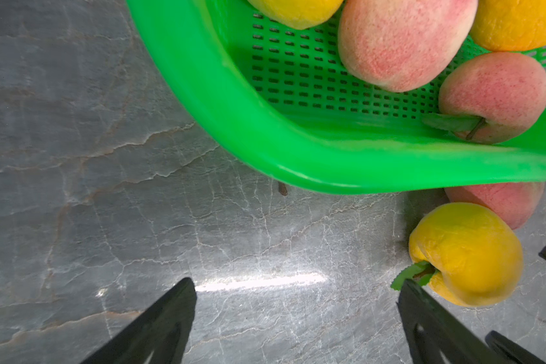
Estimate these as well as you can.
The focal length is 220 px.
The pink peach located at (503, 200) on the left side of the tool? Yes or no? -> no
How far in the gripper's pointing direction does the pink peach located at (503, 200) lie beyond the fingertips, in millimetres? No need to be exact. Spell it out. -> eighty-five millimetres
